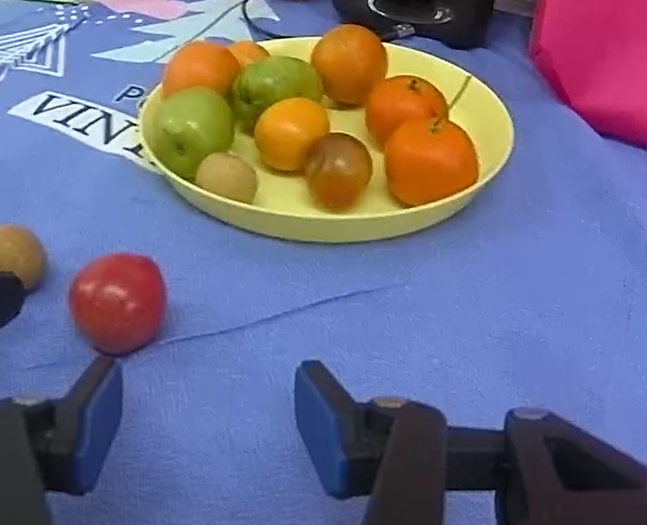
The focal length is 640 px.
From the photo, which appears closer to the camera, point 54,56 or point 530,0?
point 54,56

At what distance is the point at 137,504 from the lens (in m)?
0.162

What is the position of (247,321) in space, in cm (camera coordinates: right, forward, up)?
(-2.7, 22.8, -2.1)

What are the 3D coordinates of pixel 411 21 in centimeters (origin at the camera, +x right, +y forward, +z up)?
(7.0, 45.7, 17.7)

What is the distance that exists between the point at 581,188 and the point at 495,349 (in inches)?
5.16

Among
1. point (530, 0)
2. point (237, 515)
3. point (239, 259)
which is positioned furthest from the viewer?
point (530, 0)

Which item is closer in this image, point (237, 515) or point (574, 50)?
point (237, 515)

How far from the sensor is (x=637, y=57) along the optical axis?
0.342m

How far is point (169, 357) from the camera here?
210 mm

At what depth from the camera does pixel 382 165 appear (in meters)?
0.318

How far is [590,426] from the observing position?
201 mm

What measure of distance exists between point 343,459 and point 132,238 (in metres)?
0.187

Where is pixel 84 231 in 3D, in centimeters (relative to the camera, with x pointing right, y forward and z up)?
(-10.0, 25.8, 1.3)

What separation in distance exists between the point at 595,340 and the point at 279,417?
0.412ft

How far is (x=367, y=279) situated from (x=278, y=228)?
43 mm

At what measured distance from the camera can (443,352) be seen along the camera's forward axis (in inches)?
8.82

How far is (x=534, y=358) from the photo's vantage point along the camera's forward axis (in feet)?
0.737

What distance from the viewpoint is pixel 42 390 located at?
0.623 ft

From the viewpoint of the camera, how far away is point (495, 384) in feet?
0.700

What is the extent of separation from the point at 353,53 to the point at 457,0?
0.469 ft

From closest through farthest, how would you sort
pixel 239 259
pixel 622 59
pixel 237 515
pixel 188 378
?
pixel 237 515, pixel 188 378, pixel 239 259, pixel 622 59

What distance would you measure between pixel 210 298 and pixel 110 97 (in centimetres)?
18.3

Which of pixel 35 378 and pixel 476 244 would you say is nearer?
pixel 35 378
